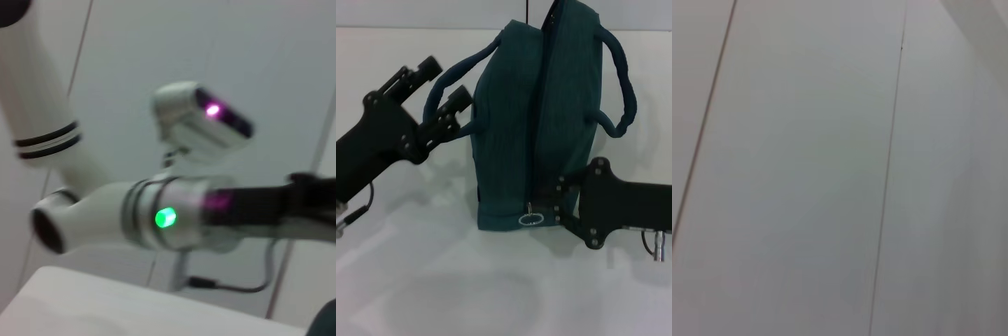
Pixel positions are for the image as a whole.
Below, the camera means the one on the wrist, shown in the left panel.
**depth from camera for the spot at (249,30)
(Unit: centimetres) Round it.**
127 cm

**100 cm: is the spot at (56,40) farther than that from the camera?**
yes

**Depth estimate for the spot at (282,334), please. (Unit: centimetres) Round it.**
73 cm

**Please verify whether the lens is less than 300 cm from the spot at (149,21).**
yes

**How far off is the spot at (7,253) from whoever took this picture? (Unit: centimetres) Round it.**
145 cm

